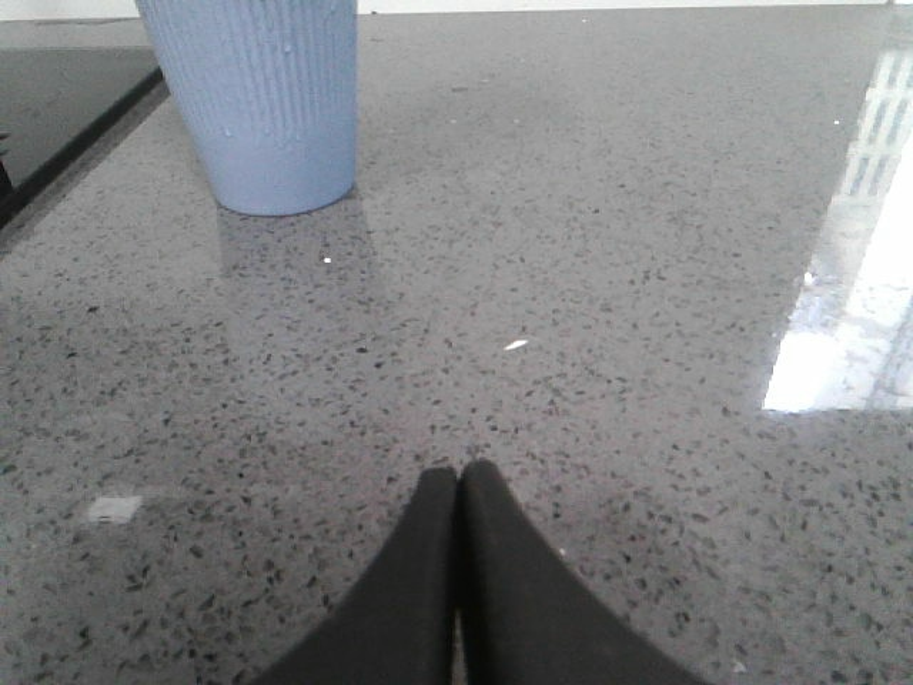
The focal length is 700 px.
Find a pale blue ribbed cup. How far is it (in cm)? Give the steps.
Location: (258, 72)
Edge pixels: (179, 107), (355, 107)
Size in the image = 355 - 179 = 176 px
Actual size ~ 6.1 cm
Distance from the camera = focal length * actual size / size in the image = 700 * 6.1 / 176 = 24.3 cm
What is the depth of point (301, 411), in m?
0.183
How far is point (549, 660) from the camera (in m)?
0.064
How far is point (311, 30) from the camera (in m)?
0.217
